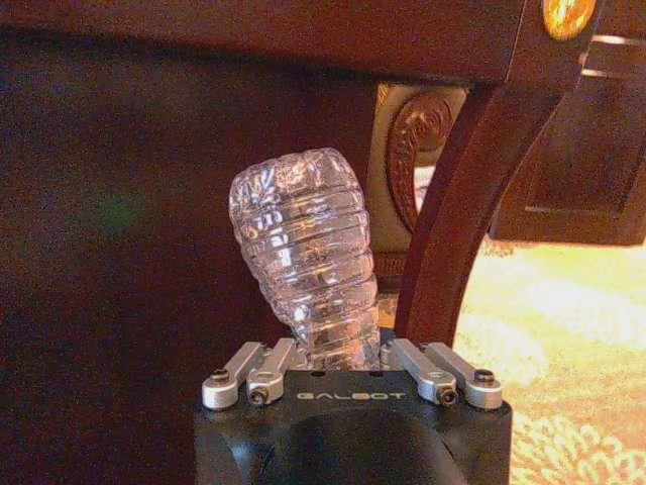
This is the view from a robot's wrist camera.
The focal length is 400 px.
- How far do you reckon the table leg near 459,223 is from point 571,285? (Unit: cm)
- About 144.5 centimeters.
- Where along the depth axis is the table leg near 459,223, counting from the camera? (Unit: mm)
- About 405 millimeters.
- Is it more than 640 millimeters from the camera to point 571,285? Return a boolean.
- True
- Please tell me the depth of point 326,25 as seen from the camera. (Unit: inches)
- About 9.9 inches.
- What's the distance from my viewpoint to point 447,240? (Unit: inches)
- About 16.3 inches.
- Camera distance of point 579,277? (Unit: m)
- About 1.627 meters.
